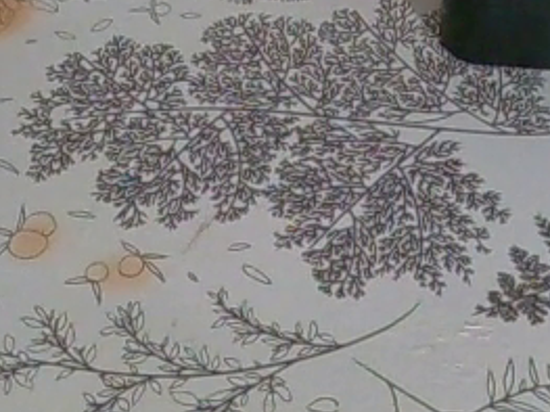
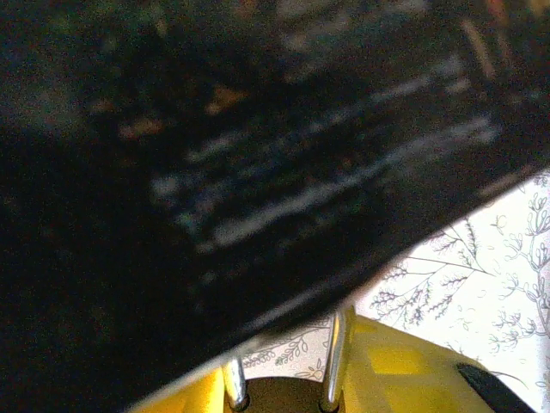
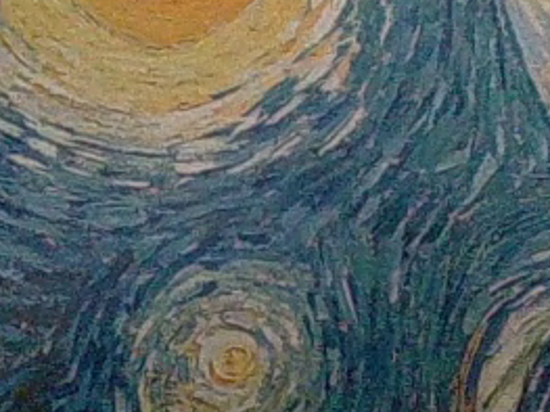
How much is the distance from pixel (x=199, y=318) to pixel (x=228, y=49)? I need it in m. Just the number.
0.031

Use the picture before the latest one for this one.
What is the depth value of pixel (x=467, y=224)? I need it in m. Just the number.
0.175

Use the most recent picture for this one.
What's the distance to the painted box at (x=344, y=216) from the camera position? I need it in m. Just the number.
0.092

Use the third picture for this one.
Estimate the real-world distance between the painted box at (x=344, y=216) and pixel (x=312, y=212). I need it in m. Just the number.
0.004

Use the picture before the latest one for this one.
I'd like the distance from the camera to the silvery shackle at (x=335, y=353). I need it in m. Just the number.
0.076

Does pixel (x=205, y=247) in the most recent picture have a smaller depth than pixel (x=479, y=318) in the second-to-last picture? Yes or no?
yes

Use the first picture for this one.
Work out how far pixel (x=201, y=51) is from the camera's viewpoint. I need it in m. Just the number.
0.258

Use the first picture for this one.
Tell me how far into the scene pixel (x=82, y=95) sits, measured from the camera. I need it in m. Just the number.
0.252

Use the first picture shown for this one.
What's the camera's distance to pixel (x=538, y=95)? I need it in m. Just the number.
0.235

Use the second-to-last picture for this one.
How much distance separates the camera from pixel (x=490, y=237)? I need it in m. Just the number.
0.181

